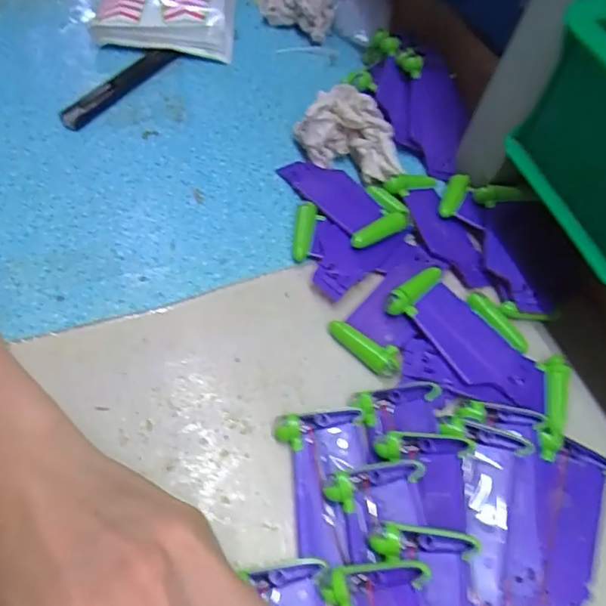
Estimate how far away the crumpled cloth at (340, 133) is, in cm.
35.6
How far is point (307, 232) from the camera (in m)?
0.326
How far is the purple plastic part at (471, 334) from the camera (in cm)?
29.3
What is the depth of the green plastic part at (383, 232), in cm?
32.5
